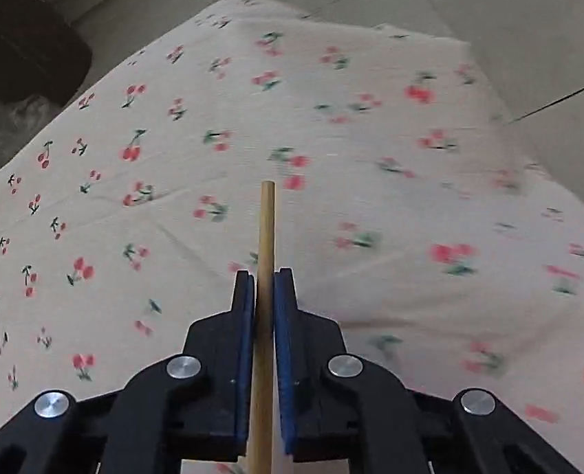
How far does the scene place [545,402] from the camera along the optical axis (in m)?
0.11

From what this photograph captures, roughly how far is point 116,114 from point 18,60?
1.860 ft

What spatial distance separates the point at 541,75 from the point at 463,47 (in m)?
0.29

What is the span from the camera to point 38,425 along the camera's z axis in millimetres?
60

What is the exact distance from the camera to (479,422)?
0.218ft

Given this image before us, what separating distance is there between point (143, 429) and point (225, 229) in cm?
10.1

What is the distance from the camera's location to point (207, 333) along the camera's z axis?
0.314 feet

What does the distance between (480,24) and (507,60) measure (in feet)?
0.22

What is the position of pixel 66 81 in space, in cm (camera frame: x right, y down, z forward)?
(-41.6, -27.8, 66.4)

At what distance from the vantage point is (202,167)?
0.564 ft

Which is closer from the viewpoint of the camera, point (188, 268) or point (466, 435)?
point (466, 435)

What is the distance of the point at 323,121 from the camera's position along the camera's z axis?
0.16 metres

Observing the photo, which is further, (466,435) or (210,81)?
(210,81)

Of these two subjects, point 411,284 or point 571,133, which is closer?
point 411,284

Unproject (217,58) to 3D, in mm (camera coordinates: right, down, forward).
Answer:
(-36, -86, 191)

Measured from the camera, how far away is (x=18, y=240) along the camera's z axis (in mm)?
207

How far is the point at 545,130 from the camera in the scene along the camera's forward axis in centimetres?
38.3
